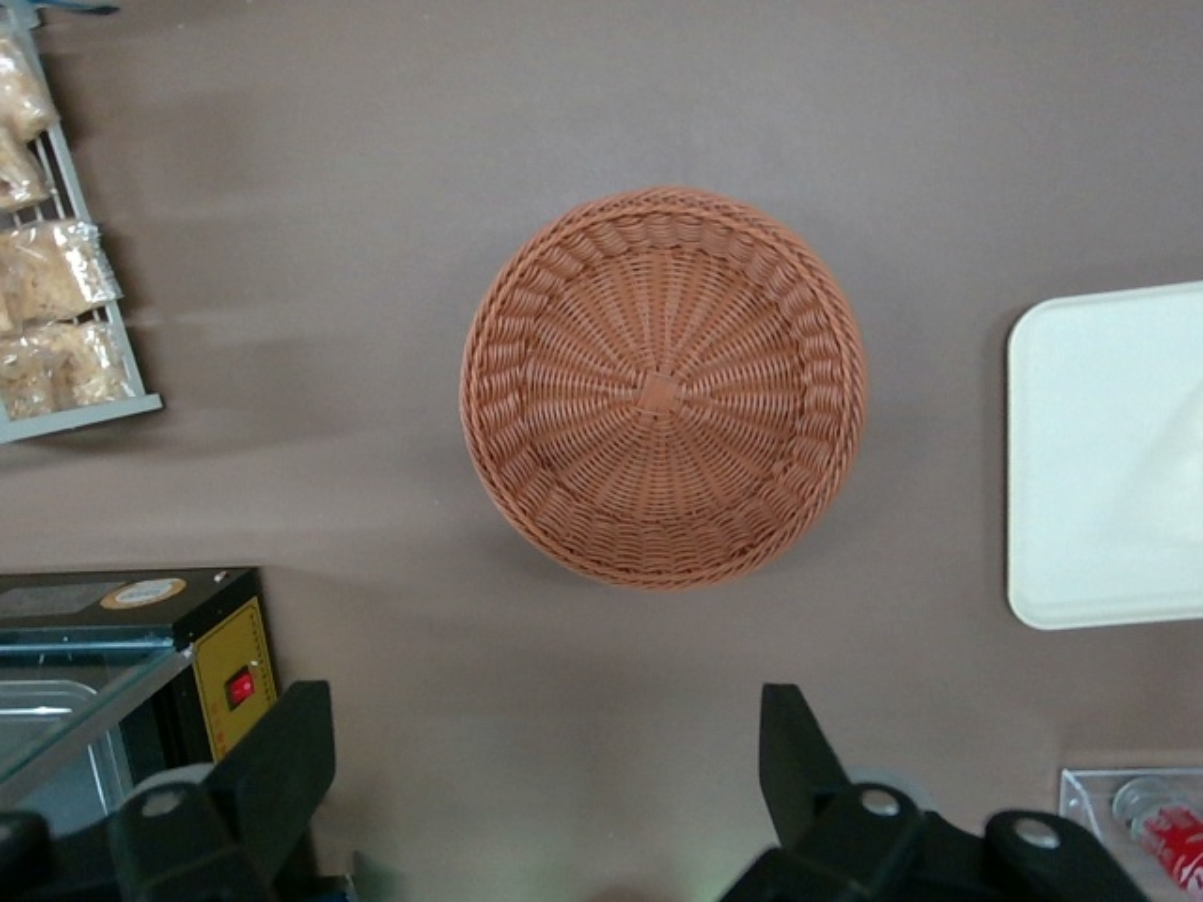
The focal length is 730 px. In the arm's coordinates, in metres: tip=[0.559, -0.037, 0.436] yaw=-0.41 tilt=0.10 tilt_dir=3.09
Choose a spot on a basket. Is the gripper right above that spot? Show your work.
Basket: at (662, 386)
Spot straight below the gripper: (637, 419)
Gap right in the image ≈ 0.019 m
Gap up in the image ≈ 0.027 m
Image right, in the arm's axes = (cos(yaw), sin(yaw)) = (cos(-0.41), sin(-0.41)) = (0.917, -0.399)
Image up, in the arm's axes = (-sin(yaw), cos(yaw)) = (0.399, 0.917)
Move = gap right × image right + gap up × image up = 0.019 × (0.917, -0.399) + 0.027 × (0.399, 0.917) = (0.028, 0.017) m
Goal = tip + move = (0.559, -0.037) + (0.028, 0.017) = (0.587, -0.020) m
Length of the move = √(0.028² + 0.017²) = 0.033 m
Lined up (within 0.02 m)? 0.033 ≥ 0.02, so no
